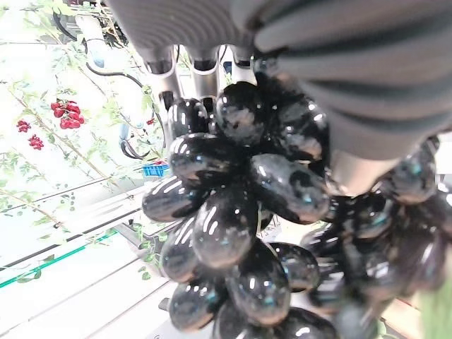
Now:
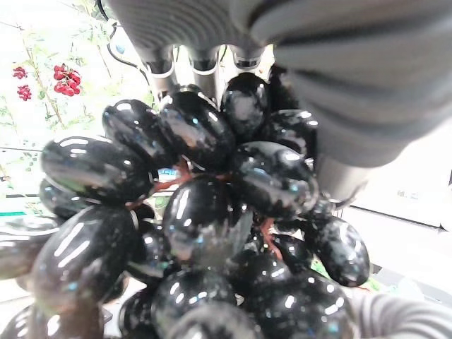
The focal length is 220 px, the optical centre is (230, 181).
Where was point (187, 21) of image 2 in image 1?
on the gripper
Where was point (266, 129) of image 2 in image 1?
moved
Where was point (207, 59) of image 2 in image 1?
on the gripper
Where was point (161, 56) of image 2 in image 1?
on the gripper
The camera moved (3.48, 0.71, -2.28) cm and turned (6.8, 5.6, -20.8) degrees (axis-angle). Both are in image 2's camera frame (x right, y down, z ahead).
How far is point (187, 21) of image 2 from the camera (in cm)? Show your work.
Same point in image 1: it moves with the camera, so can't triangulate
Depth by eye ≈ 6.2 cm
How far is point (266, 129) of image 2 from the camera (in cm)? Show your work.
Same point in image 1: it moved, so can't triangulate
Depth by eye ≈ 8.7 cm
